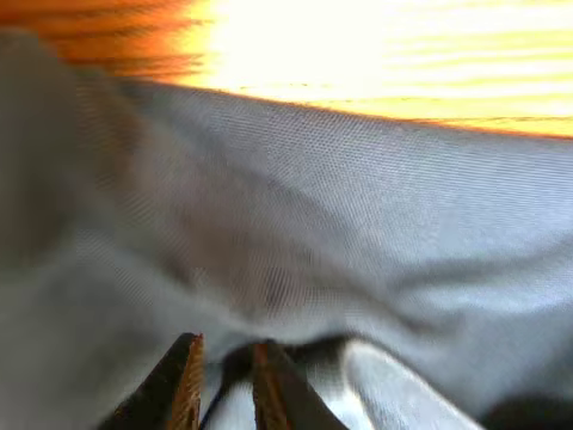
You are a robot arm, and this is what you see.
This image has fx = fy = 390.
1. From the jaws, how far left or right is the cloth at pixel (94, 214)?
For the cloth at pixel (94, 214): 44 millimetres to the left.
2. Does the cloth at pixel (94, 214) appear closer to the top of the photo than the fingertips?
Yes.
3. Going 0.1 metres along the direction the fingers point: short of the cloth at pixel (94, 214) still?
no
